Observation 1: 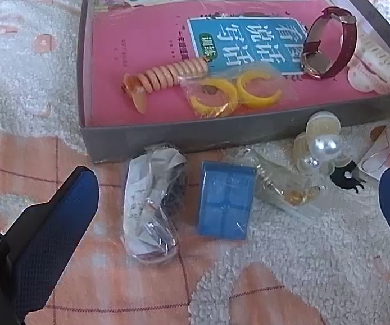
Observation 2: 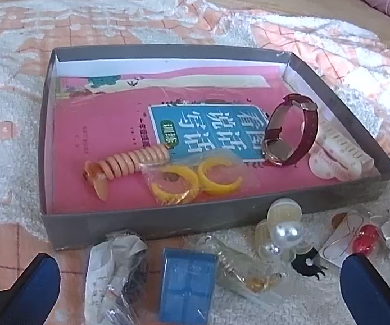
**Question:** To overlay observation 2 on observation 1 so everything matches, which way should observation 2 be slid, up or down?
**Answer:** Up

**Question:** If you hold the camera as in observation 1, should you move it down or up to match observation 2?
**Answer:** Up

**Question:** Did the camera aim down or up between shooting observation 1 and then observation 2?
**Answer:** Up

